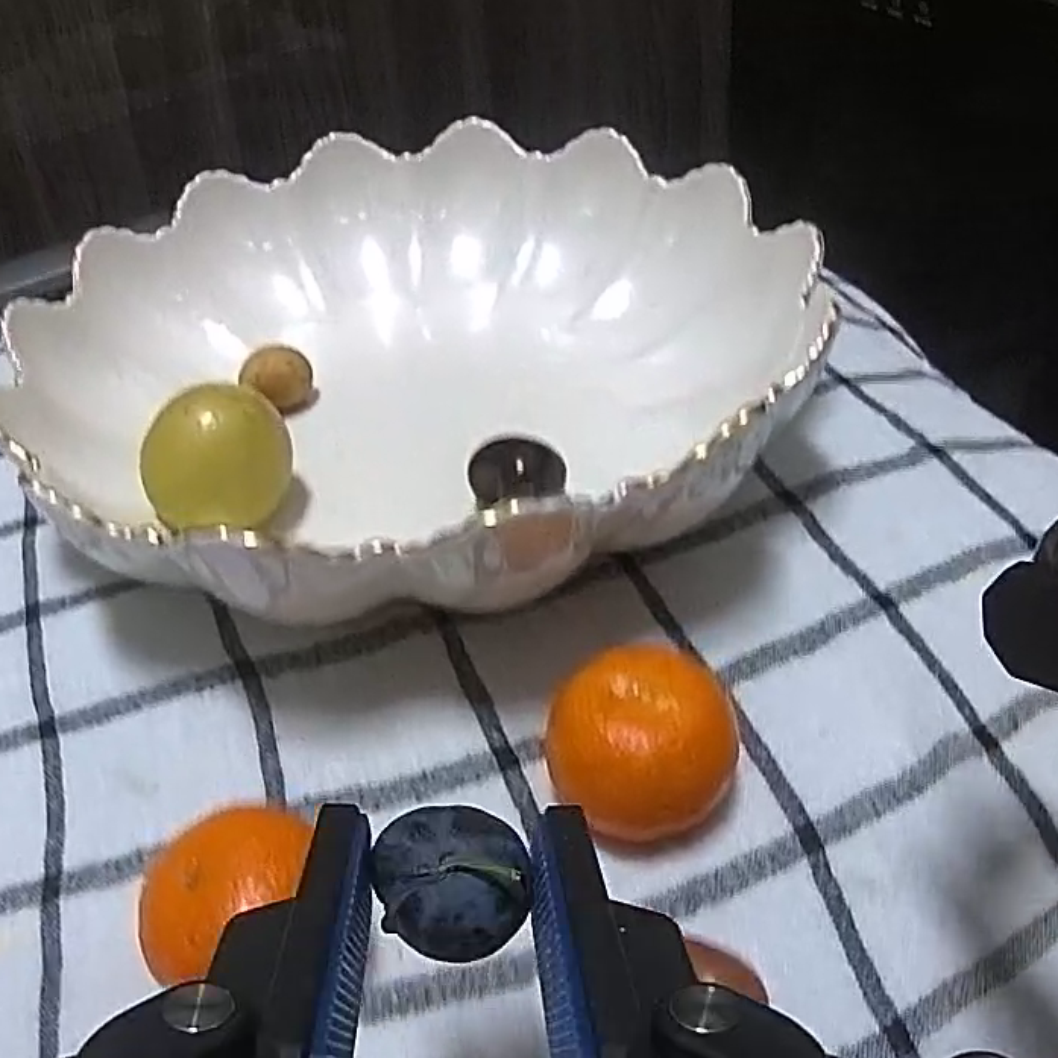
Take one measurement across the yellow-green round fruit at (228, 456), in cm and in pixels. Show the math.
Physical size ≈ 4.6 cm
Edges: (140, 456), (292, 456)
Size in the image = 292 - 140 = 152 px
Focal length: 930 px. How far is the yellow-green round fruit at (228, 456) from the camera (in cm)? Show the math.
Depth = focal length · physical size / size in the image = 930 · 4.6 / 152 = 28.1 cm
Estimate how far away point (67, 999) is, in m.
0.189
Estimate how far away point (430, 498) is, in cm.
30.0
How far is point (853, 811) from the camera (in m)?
0.206
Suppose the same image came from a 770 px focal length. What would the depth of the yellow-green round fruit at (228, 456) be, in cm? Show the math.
Depth = focal length · physical size / size in the image = 770 · 4.6 / 152 = 23.3 cm
